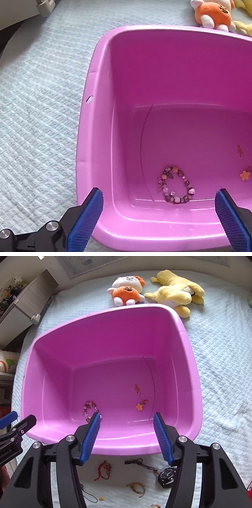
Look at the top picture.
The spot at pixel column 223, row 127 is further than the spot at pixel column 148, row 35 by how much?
The spot at pixel column 223, row 127 is 125 millimeters farther back.
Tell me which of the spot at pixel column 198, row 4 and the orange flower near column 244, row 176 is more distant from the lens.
Farther: the spot at pixel column 198, row 4
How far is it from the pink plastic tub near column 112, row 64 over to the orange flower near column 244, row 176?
They're about 321 millimeters apart.
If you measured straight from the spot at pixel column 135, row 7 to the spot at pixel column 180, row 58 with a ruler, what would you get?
I'd say 391 millimeters.
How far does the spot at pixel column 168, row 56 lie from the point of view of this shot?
Looks like 244 millimeters.
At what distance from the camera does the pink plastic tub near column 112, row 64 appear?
231 millimeters.
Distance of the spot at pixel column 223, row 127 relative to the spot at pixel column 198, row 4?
About 351 millimeters, straight-line.
